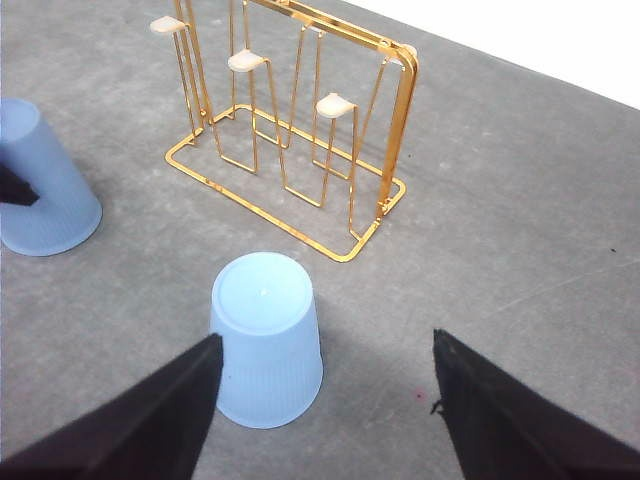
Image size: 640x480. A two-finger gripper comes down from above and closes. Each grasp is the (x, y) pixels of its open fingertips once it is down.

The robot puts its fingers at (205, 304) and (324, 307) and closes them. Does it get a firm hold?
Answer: Yes

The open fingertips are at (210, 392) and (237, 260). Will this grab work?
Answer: Yes

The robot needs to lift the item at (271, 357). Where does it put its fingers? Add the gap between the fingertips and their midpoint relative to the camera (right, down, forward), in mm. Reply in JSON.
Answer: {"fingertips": [[195, 333], [330, 326]], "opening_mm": 80, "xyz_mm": [-38, 55, 270]}

